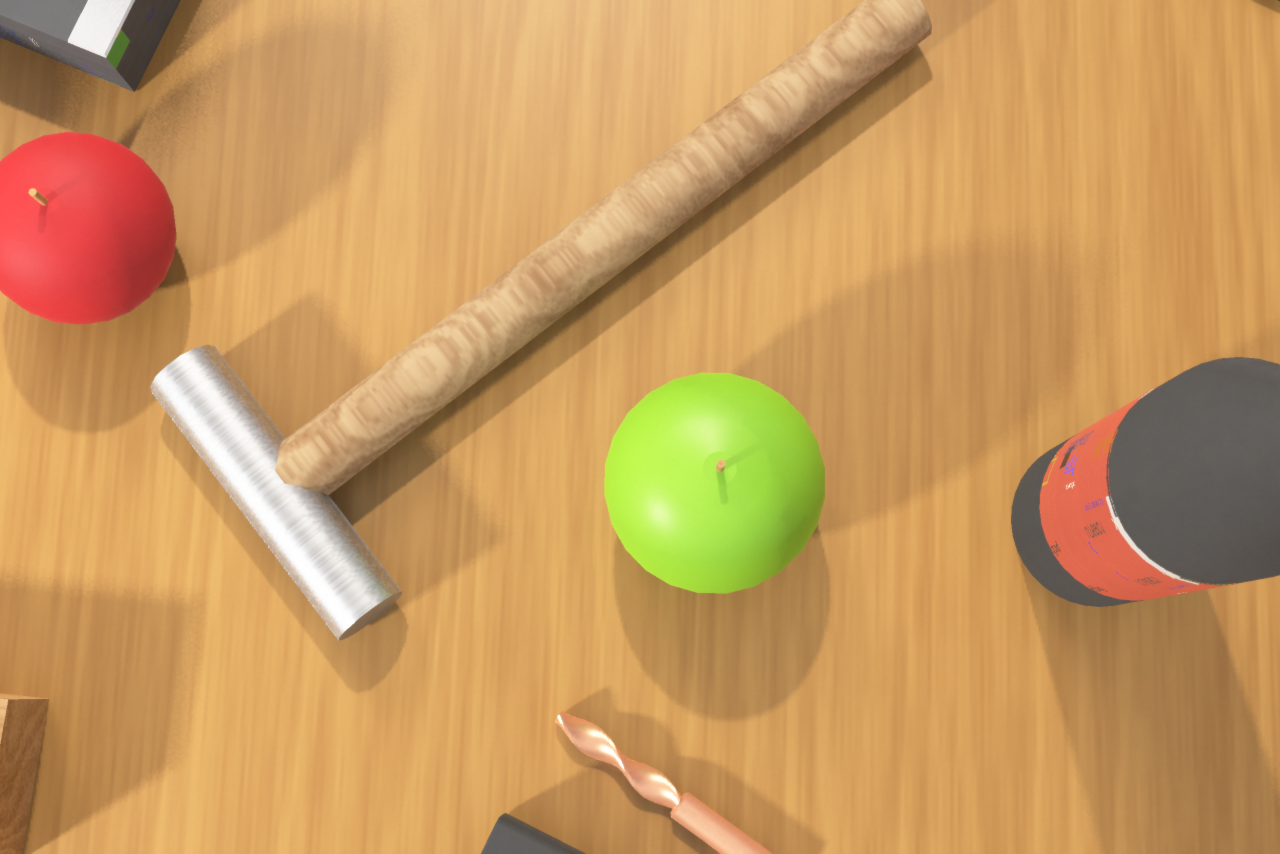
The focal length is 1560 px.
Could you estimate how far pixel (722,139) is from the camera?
I'd estimate 549 millimeters.
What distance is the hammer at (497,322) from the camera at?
Roughly 538 millimeters.
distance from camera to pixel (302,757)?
That's 538 millimeters.
